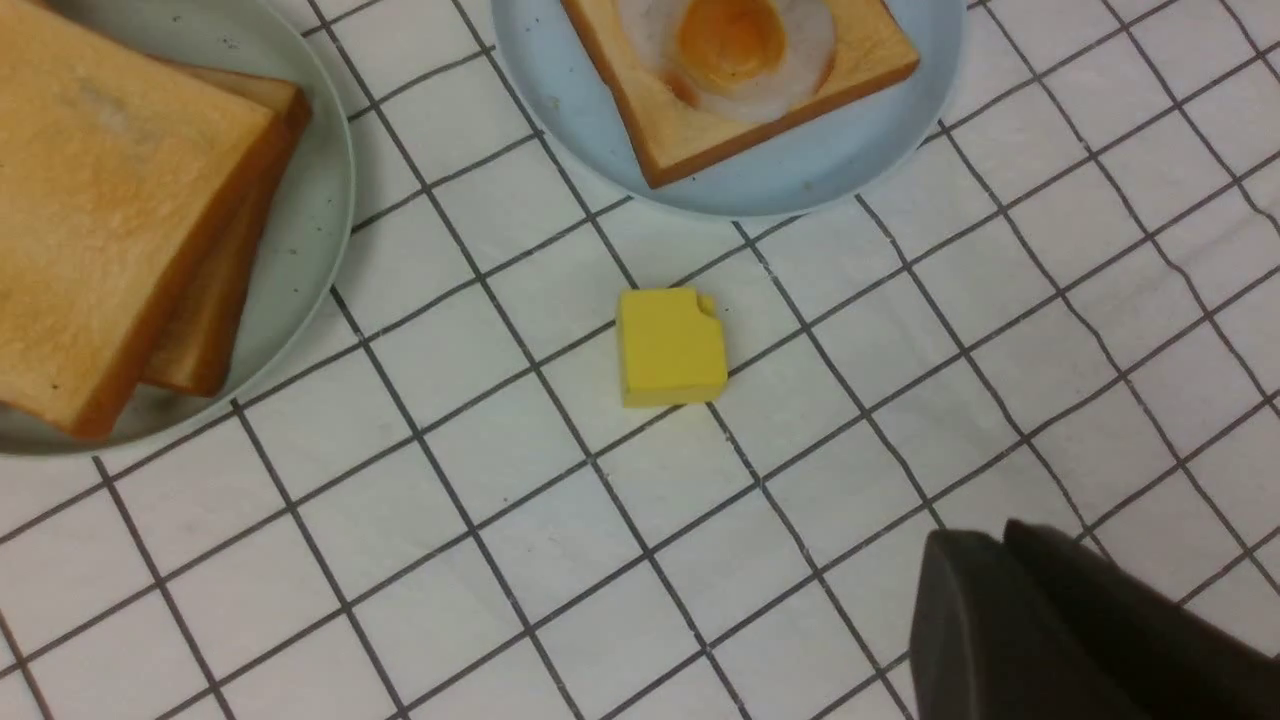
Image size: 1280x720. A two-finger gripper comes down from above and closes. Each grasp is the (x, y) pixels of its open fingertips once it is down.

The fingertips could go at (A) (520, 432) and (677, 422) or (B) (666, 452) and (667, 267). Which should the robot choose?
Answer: B

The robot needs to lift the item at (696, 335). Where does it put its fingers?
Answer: [[588, 359], [740, 355]]

